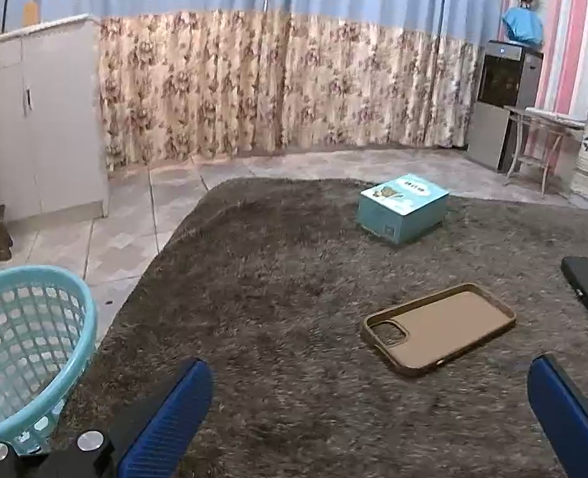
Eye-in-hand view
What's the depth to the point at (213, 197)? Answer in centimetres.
56.0
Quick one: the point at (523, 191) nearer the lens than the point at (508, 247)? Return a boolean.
false
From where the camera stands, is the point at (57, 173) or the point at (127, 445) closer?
point at (127, 445)
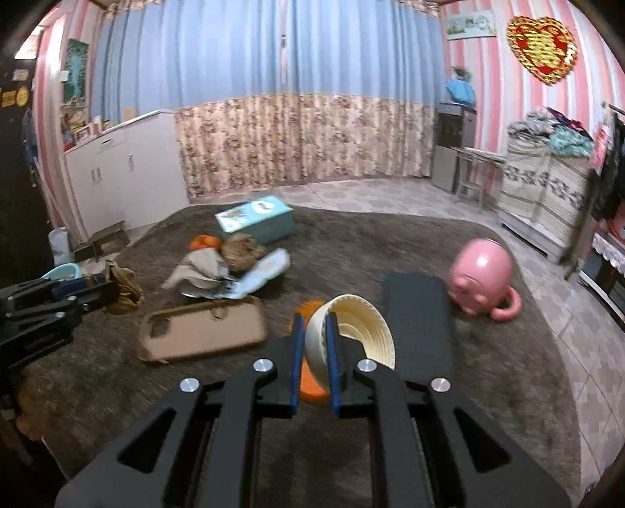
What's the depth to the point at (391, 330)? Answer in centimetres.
21.7
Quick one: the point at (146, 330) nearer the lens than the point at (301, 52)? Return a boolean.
true
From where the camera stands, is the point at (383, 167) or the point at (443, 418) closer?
point at (443, 418)
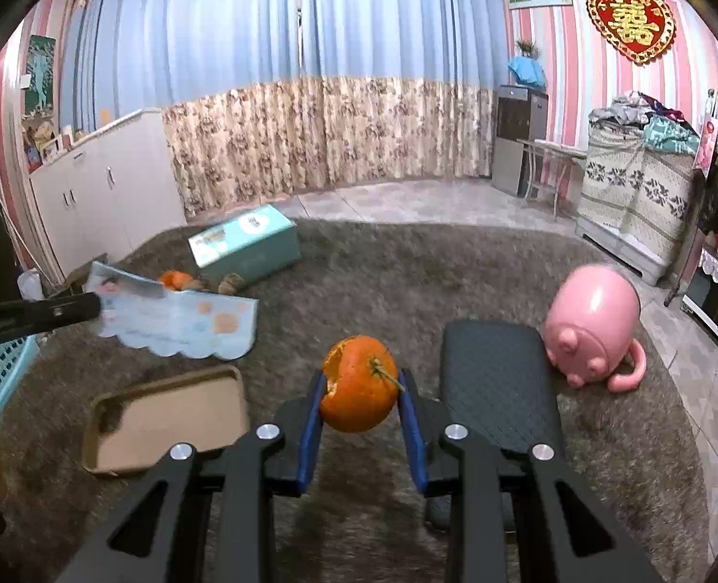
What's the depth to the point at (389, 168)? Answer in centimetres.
237.4
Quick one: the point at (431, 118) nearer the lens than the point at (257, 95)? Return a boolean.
false
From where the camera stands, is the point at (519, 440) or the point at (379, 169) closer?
point at (519, 440)
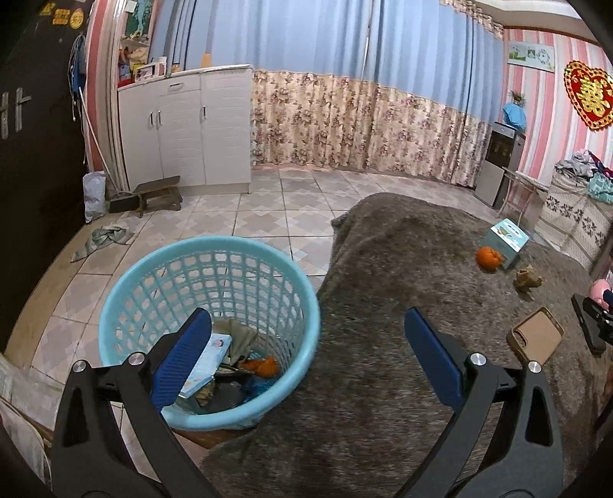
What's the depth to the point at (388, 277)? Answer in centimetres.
27.7
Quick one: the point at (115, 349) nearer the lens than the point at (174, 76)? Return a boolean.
true
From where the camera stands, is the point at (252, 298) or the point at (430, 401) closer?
point at (430, 401)
